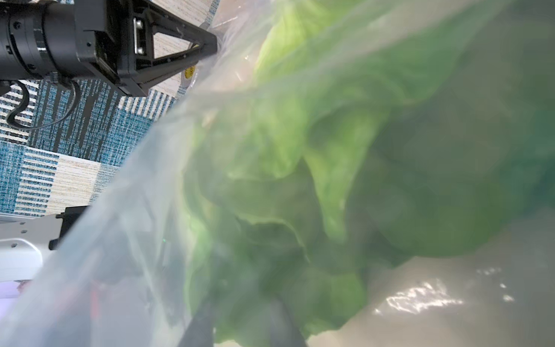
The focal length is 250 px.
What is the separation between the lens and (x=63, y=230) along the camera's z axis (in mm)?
292

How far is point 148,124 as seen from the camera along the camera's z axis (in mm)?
585

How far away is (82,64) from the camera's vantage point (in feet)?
0.58

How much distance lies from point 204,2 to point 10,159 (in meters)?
0.52

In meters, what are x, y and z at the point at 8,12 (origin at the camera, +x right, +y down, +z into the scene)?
(-0.209, -0.117, 0.166)

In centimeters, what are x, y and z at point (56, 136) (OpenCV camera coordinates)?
(-48.7, -7.7, 49.3)

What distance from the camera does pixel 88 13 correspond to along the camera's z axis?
16.4 cm

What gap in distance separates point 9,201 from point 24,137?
0.16 m

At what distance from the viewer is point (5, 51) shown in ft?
0.56

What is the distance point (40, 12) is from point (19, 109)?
1.110ft

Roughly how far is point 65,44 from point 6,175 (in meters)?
0.53

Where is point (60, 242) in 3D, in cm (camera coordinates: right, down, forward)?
(-27.5, 8.2, 28.7)

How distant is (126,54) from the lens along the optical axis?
195 millimetres

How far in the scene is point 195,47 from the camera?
22.9 cm

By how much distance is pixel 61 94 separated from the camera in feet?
1.52

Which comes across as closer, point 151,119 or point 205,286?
point 205,286

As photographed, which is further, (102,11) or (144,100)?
(144,100)

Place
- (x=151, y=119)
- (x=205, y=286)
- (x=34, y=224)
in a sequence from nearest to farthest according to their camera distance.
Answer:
(x=205, y=286)
(x=34, y=224)
(x=151, y=119)

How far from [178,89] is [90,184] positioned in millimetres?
317

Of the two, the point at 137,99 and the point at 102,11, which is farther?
the point at 137,99

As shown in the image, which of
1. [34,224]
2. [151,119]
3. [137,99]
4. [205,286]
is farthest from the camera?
[151,119]

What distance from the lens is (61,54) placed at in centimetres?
18.1

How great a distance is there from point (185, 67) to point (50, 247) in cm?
26.0
